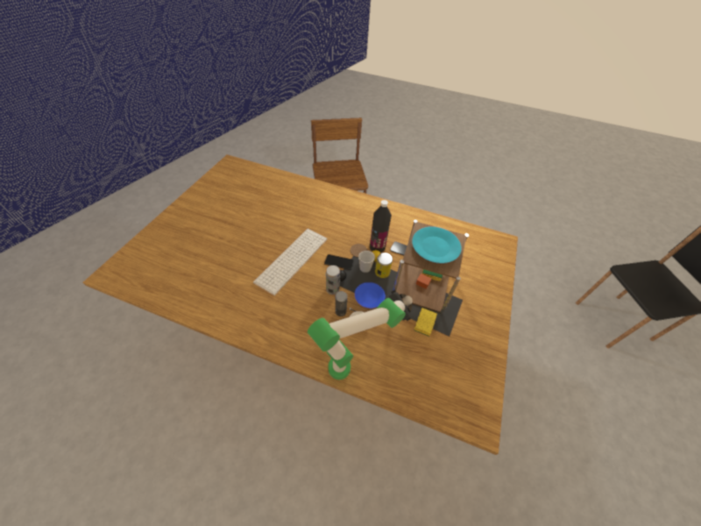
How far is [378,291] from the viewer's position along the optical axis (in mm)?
1589

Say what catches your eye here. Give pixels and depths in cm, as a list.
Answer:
- can (383, 265): 157.2 cm
- plate (369, 294): 158.2 cm
- bottle (380, 228): 161.2 cm
- phone (339, 261): 169.7 cm

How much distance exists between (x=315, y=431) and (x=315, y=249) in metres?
1.128

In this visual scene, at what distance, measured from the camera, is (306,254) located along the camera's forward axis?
170.6 cm

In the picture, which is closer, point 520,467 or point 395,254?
point 395,254

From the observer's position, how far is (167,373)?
7.221ft

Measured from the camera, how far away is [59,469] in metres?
1.842

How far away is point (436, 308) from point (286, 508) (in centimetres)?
134.5

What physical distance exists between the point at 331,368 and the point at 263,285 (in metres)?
0.527

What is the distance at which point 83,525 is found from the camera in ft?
5.567

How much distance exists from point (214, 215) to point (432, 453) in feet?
6.166

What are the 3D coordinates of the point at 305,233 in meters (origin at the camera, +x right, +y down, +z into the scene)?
(-0.244, -0.159, 1.799)

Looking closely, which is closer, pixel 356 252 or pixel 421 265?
pixel 421 265

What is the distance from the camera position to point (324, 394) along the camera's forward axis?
2160 mm

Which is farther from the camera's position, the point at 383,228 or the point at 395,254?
the point at 395,254

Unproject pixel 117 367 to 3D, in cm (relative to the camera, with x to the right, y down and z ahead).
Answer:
(-154.2, 69.4, 220.9)

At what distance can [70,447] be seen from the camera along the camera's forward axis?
191.0cm

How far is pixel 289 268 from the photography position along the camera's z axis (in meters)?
1.644
